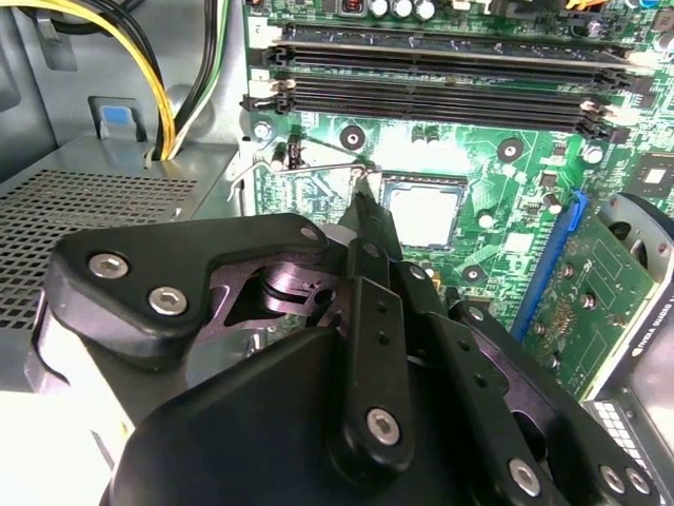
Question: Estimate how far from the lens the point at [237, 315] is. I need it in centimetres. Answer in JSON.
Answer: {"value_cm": 10.7}

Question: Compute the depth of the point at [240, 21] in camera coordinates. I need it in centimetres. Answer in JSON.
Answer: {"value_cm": 18.0}

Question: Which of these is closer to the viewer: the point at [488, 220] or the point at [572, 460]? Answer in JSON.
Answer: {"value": "point at [572, 460]"}

